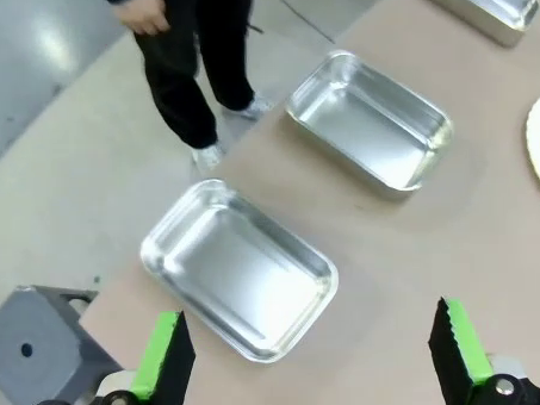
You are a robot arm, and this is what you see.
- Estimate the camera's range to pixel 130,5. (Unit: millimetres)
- 678mm
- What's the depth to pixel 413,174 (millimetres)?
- 520mm
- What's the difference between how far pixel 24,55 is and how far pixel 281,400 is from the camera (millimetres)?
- 1326mm
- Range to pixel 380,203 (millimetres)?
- 512mm
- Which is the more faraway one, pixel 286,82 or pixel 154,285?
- pixel 286,82
